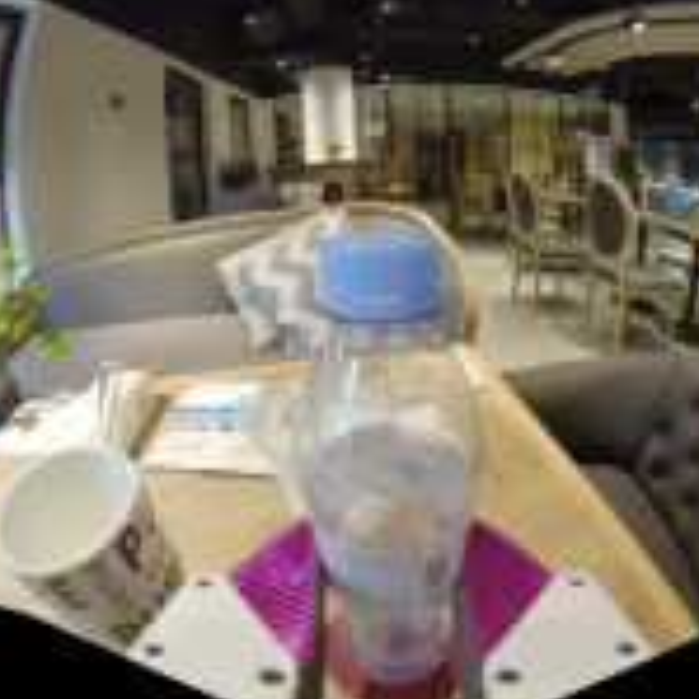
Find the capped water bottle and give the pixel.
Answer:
(387, 457)

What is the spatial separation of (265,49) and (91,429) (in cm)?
544.4

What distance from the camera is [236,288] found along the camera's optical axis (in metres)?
1.28

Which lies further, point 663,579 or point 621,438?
point 621,438

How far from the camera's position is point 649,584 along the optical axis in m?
0.18

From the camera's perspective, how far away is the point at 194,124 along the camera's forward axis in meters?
3.73

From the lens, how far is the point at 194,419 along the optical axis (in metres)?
0.41

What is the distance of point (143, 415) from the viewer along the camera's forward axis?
42.3 cm

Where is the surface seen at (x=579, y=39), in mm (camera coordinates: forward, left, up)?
(3143, -2562, 3726)

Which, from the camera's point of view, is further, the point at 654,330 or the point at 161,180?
the point at 161,180

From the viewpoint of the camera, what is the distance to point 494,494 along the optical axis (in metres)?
0.30

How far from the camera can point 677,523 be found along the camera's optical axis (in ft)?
1.49

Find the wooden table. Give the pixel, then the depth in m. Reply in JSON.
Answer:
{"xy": [569, 494], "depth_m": 0.281}

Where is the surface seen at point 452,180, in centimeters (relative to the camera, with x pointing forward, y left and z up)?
(552.2, -146.1, 249.2)

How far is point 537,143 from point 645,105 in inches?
91.96

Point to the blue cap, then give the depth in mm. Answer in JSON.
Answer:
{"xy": [387, 274], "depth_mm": 79}

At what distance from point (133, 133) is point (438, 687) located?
3.35 meters

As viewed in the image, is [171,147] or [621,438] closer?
[621,438]

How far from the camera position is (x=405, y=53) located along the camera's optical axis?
4.68m

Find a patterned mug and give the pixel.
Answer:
[86, 541]

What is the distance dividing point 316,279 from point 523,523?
0.96 metres
